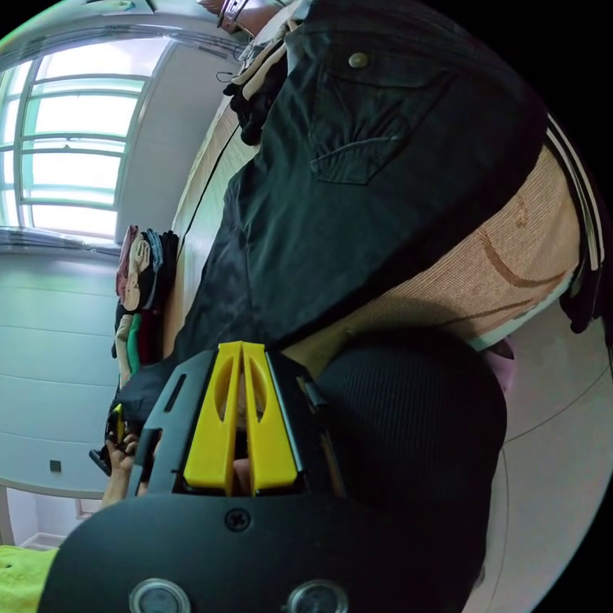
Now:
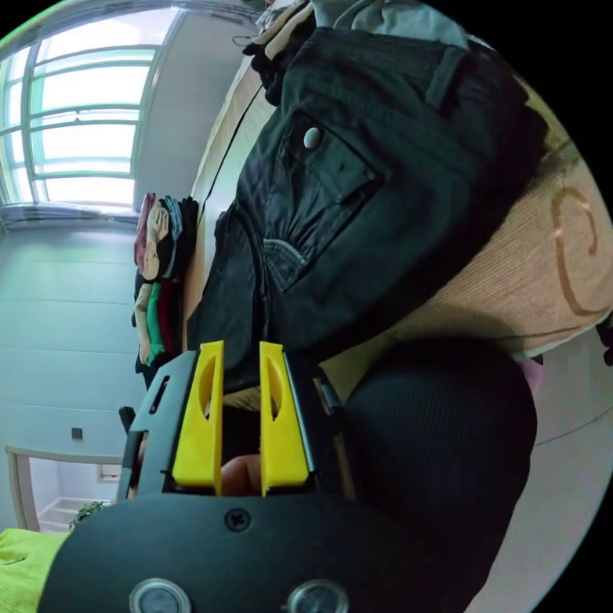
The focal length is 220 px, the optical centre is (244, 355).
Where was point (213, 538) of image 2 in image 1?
on the gripper
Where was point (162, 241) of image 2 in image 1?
[143, 272]
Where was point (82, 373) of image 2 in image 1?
[61, 403]
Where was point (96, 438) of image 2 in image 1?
[75, 472]
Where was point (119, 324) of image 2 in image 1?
[98, 356]
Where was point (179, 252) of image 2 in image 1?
[160, 283]
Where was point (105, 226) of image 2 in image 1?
[87, 257]
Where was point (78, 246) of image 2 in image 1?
[61, 275]
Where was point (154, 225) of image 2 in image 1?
[136, 256]
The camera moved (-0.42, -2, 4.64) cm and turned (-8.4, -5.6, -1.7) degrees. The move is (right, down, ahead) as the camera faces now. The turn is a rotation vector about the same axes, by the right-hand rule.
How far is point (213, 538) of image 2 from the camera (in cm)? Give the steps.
Same point in image 1: it moves with the camera, so can't triangulate
Estimated depth ≈ 4.0 cm
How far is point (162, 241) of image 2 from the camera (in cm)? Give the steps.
Same point in image 1: (143, 272)
Lens distortion: too large to triangulate
Estimated depth ≈ 95.1 cm
